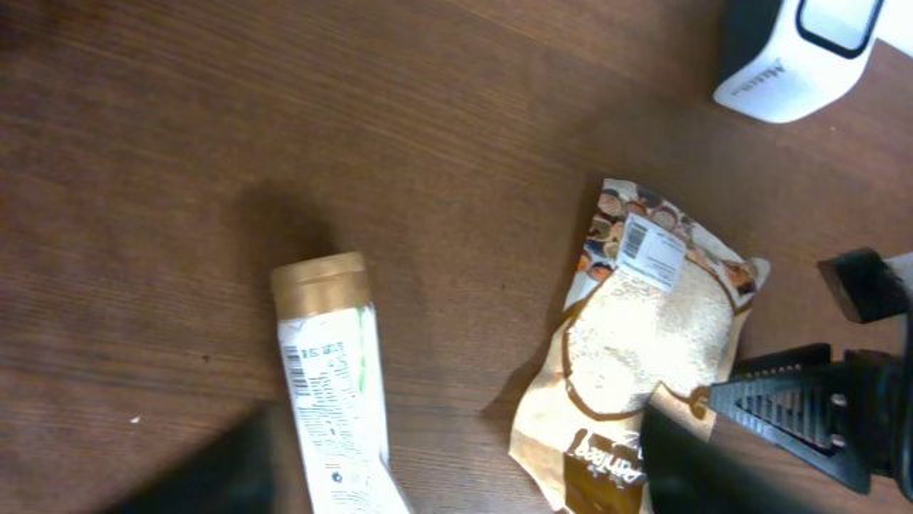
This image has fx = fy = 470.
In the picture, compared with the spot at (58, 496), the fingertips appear higher.
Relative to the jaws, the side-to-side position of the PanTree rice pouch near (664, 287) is 14.2 centimeters to the right.
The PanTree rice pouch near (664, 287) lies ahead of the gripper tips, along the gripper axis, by 20.6 centimeters.
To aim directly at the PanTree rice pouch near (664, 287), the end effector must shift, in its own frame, down.
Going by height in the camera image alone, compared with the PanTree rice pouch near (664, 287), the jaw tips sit lower.
